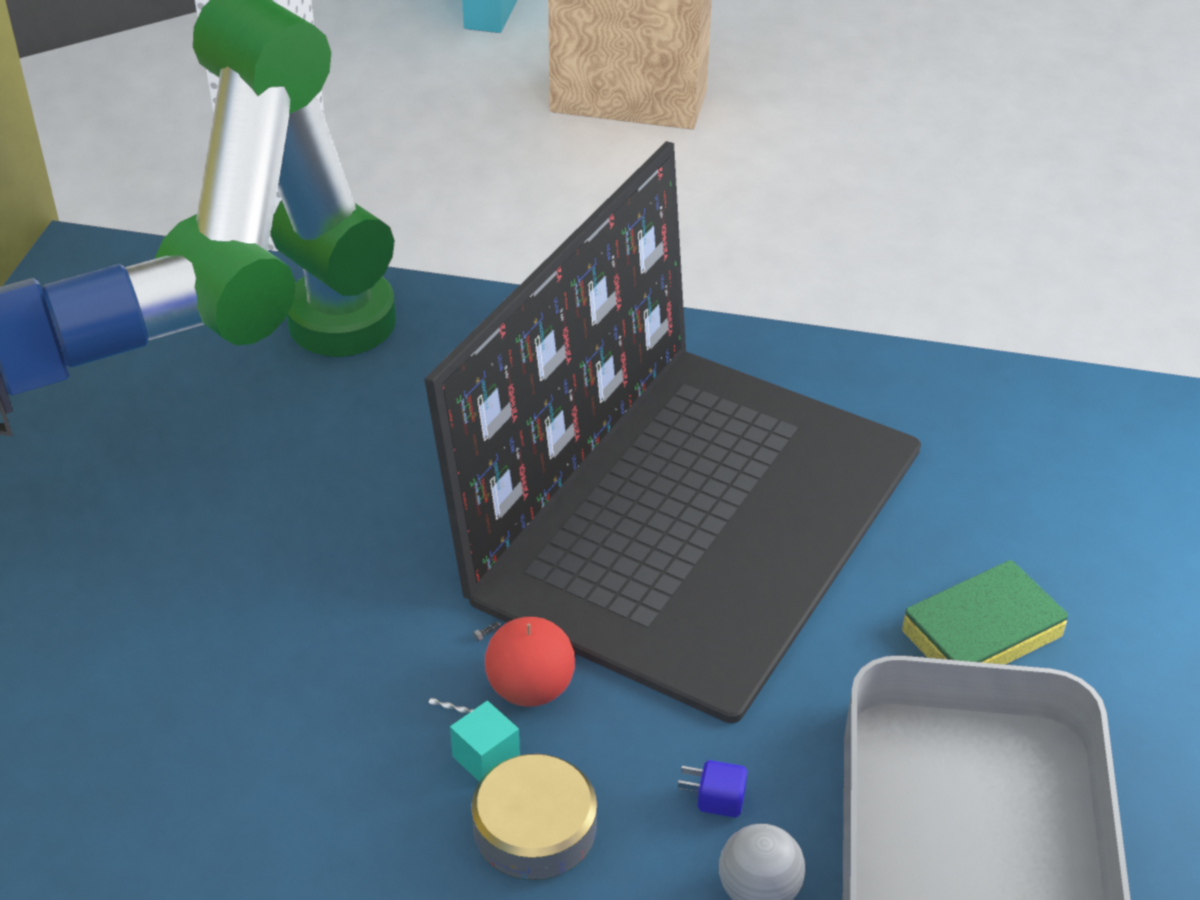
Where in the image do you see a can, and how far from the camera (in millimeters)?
(534,816), 1193 millimeters

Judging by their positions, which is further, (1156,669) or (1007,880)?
(1156,669)

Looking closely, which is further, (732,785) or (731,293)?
(731,293)

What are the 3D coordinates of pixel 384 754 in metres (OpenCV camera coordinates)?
(-0.155, 0.219, 1.273)

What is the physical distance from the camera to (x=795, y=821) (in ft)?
4.05

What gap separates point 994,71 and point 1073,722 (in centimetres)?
215.1

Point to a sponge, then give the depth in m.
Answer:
(986, 618), 1.339 m

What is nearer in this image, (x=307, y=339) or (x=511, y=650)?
(x=511, y=650)

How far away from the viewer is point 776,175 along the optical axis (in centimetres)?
296.0

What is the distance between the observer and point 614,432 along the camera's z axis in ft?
4.95

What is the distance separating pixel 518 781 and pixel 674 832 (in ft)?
0.38

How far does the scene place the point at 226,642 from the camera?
134.9cm

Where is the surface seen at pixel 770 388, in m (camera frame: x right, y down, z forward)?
(0.149, -0.054, 1.552)

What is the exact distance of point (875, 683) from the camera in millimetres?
1285

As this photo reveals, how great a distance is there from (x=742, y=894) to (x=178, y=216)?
199.3cm

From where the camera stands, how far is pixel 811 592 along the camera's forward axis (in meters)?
1.38

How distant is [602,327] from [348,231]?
24.8 centimetres

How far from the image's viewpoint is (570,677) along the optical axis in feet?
4.23

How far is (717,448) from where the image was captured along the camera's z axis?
1493 mm
